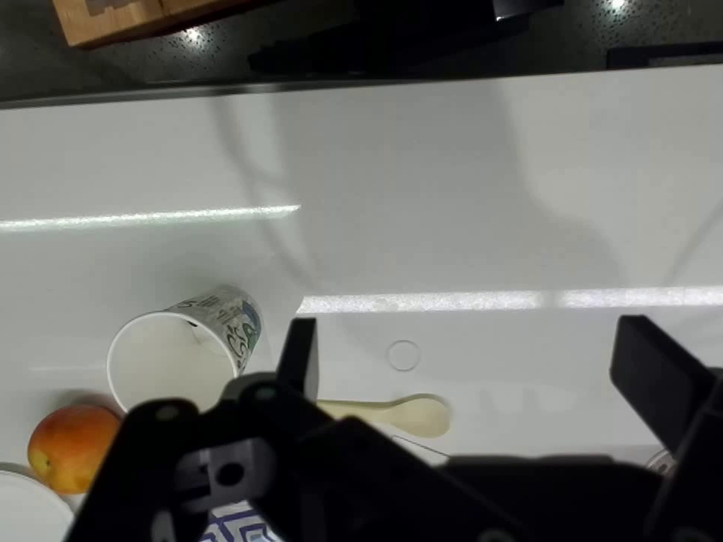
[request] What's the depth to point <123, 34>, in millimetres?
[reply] 496 millimetres.
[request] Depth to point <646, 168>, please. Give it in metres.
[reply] 0.41 metres.
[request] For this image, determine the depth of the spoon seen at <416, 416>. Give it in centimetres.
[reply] 47 centimetres.
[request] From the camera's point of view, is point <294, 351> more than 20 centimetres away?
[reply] No.
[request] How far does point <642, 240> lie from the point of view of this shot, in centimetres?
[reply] 42 centimetres.
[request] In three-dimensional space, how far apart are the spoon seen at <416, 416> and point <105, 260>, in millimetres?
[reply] 299 millimetres.
